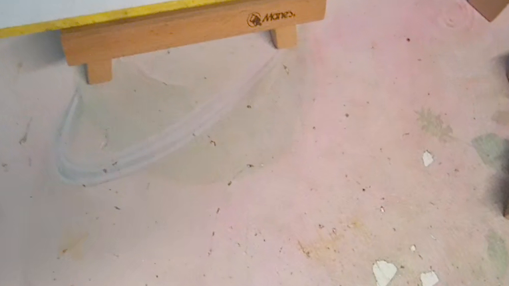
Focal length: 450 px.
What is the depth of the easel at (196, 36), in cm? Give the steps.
Actual span ≈ 18.8 cm
Edges: (66, 59), (324, 14)
Apparent span = √((324 − 66)² + (59 − 14)²) = 262 px
Depth = focal length × actual span / apparent span = 450 × 18.8 / 262 = 32.3 cm
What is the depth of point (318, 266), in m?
0.332
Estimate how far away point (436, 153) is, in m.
0.366
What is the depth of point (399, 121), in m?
0.370
